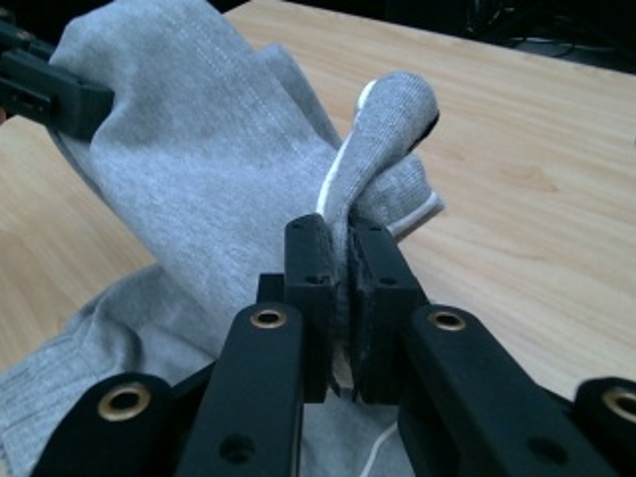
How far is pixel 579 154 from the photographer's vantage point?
1.057 feet

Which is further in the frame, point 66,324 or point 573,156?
point 573,156

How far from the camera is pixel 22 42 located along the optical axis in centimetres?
17.2

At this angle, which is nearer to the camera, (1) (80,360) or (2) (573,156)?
(1) (80,360)

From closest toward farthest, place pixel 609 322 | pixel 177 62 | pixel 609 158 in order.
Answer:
1. pixel 177 62
2. pixel 609 322
3. pixel 609 158

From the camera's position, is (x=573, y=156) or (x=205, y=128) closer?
(x=205, y=128)

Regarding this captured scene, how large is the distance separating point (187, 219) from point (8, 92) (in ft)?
0.290

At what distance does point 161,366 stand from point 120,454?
0.670 ft

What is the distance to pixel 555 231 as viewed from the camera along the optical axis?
0.275 meters

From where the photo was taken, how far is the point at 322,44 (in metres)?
0.497

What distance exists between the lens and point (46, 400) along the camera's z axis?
223 millimetres

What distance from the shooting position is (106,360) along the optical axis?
23.5 centimetres

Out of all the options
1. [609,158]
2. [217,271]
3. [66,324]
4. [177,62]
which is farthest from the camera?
[609,158]

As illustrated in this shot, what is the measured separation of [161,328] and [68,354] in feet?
0.176

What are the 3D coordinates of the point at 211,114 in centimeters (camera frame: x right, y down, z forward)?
(-4.2, -4.9, 17.0)

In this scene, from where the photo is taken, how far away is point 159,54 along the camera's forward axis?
0.167 metres

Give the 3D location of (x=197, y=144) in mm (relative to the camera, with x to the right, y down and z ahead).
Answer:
(-48, -37, 168)

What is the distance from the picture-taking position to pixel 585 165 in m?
0.313

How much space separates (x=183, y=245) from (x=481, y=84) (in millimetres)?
354

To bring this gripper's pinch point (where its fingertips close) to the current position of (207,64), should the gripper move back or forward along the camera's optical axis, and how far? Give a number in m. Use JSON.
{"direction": "forward", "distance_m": 0.059}

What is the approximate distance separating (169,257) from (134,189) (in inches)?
1.25

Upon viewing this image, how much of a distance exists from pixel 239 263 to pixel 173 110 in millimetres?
79

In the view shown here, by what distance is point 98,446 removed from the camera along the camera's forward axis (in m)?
0.048

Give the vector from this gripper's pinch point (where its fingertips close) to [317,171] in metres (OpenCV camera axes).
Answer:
(-0.004, -0.031, 0.050)

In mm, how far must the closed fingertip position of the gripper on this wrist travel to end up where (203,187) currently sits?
70

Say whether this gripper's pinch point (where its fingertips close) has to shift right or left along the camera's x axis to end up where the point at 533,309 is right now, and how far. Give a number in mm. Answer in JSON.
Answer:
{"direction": "right", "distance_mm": 113}

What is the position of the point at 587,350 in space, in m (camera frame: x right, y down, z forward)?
(0.134, 0.056, 0.220)
